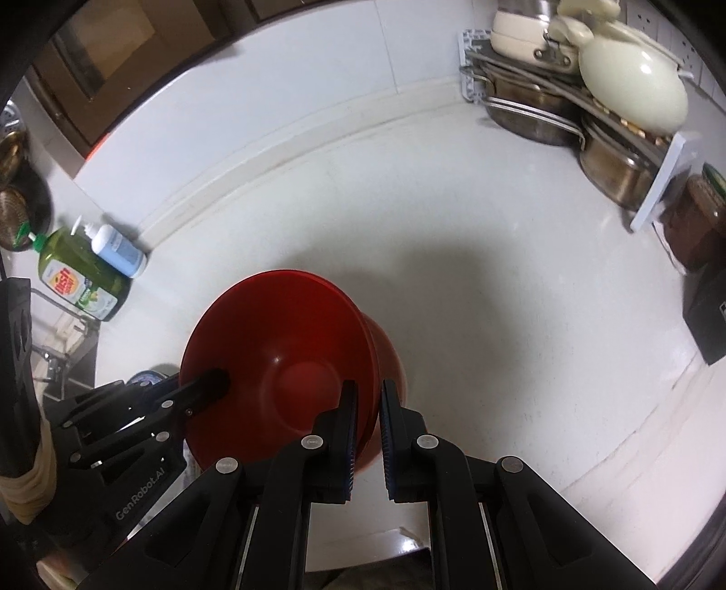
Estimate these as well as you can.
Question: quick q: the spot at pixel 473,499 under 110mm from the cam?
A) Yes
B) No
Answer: A

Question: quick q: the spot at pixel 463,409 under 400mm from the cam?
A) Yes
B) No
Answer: A

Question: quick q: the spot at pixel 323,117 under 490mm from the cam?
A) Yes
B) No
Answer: A

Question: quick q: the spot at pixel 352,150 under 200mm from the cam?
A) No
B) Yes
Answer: A

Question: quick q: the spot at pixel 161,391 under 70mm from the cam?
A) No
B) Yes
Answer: A

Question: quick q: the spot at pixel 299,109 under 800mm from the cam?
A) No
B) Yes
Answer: B

